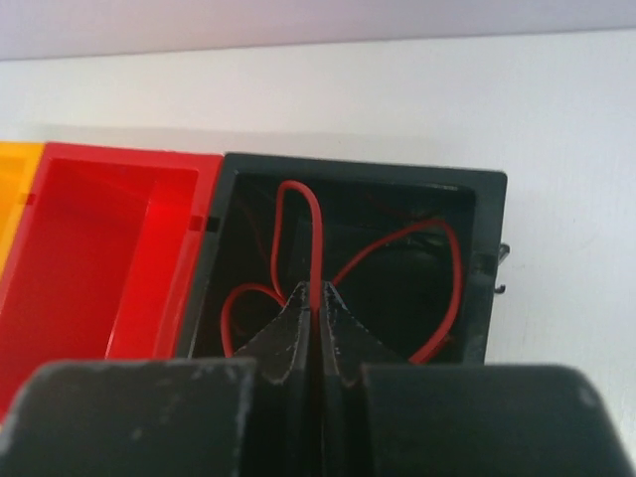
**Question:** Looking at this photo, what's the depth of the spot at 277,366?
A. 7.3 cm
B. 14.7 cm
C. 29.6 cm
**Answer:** A

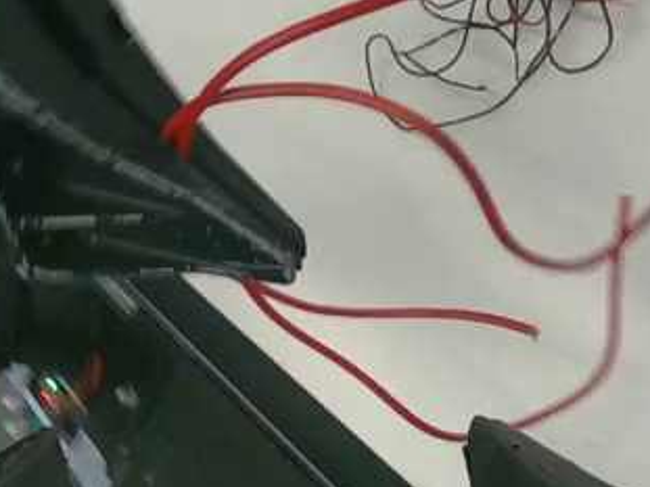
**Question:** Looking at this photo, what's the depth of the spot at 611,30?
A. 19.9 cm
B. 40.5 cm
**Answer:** B

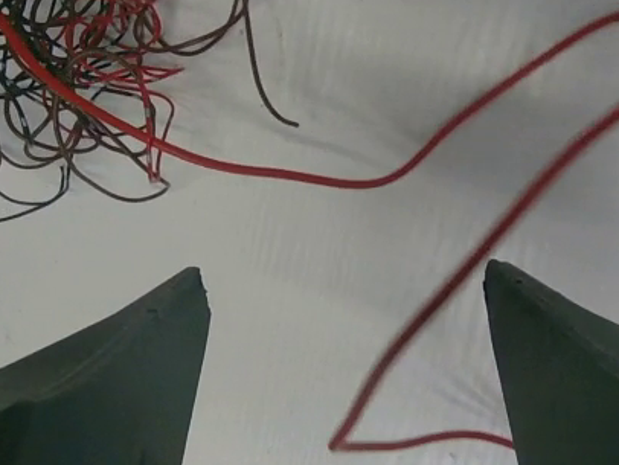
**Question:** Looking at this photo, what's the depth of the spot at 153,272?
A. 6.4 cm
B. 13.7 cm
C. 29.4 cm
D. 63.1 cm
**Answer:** C

